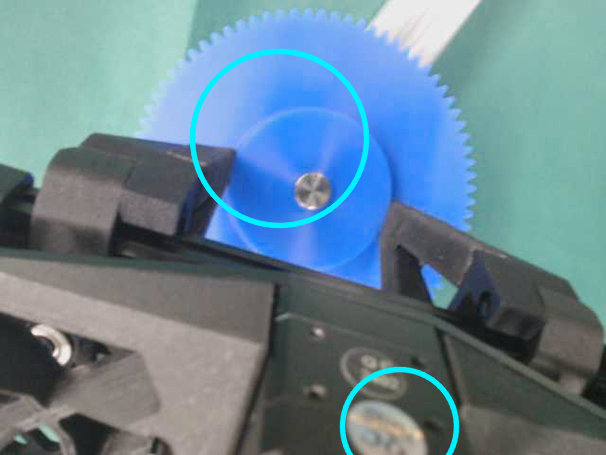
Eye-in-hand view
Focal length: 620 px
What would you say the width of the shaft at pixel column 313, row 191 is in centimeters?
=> Something like 1.1 cm.
